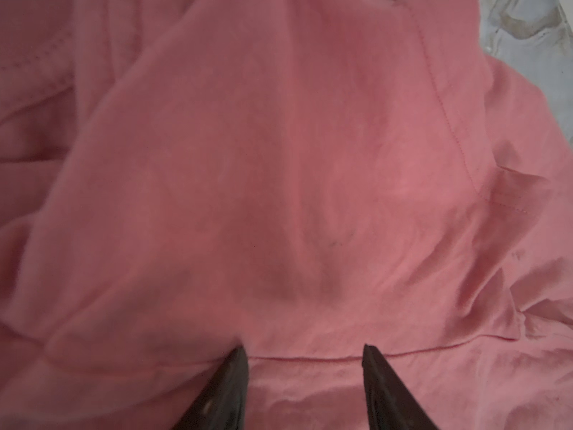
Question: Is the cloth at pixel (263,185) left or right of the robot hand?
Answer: left

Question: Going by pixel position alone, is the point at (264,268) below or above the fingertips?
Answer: above

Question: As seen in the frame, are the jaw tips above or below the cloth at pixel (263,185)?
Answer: below

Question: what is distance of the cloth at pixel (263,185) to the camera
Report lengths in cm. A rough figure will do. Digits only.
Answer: 9

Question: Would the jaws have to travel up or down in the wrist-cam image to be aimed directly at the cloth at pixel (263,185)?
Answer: up

